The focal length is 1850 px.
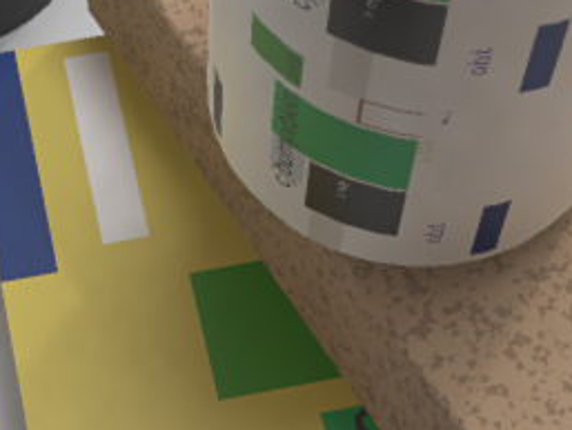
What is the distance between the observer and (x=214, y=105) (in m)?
0.371

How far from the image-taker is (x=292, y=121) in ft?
1.103

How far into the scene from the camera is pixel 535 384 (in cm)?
36.2

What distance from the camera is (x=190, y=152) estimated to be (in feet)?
1.413

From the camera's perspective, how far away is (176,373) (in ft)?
1.335

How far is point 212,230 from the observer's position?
0.425 m

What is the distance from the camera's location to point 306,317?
0.411 m
